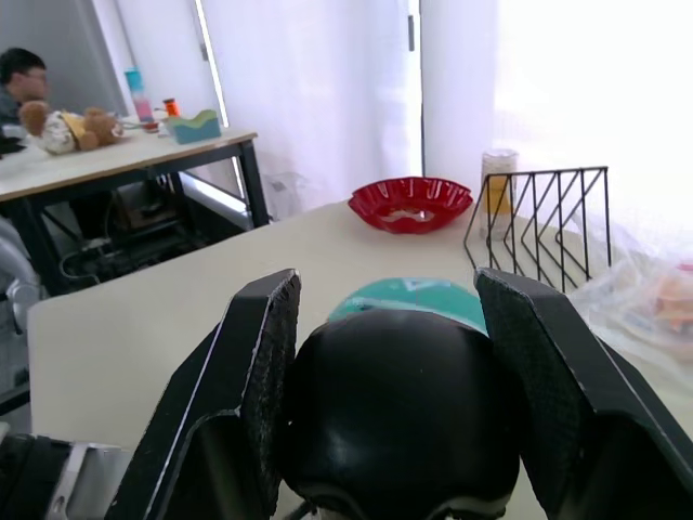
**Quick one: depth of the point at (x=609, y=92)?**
approximately 69.3 cm

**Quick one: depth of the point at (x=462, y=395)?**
approximately 7.1 cm

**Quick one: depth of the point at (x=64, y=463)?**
approximately 29.2 cm

